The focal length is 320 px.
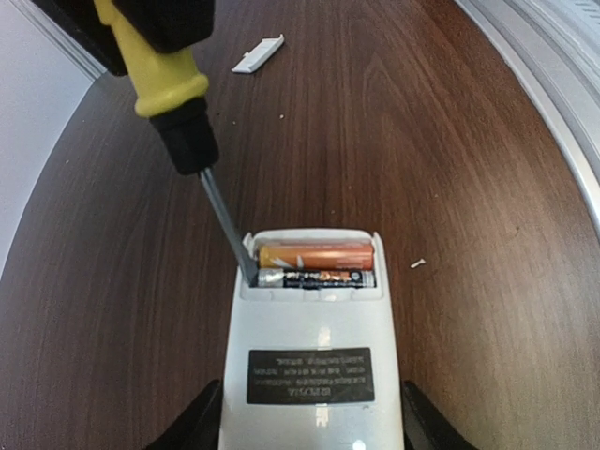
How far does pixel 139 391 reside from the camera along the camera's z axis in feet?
0.498

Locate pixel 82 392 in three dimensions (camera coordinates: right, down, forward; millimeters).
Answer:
(-165, 115, 170)

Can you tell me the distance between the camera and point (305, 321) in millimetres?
96

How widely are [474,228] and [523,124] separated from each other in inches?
2.73

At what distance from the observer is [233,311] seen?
10.0cm

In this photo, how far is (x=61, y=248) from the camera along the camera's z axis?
0.268 m

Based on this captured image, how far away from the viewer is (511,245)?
113mm

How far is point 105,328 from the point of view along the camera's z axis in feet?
0.608

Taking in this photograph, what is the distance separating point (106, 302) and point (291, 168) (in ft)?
0.542

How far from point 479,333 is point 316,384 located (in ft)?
0.220

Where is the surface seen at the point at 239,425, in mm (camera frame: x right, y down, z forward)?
(-19, 53, 75)

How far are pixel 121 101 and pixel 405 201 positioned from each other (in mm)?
438

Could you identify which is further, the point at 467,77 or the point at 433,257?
the point at 467,77

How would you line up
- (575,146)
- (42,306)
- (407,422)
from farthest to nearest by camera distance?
(42,306), (575,146), (407,422)

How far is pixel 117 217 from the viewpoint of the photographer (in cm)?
23.6

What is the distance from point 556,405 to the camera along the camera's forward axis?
0.079 metres

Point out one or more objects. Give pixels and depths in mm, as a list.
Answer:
- batteries [317, 263]: 113 mm
- remote control [309, 347]: 90 mm

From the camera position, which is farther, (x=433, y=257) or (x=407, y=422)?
(x=433, y=257)
